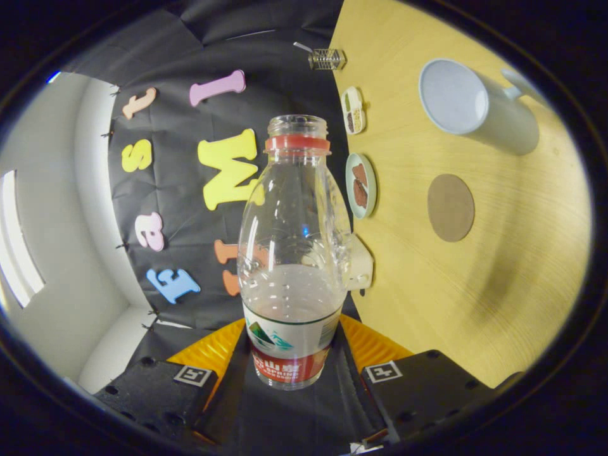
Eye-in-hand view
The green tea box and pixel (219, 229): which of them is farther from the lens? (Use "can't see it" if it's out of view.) can't see it
is there an open bottle here
Yes or no? yes
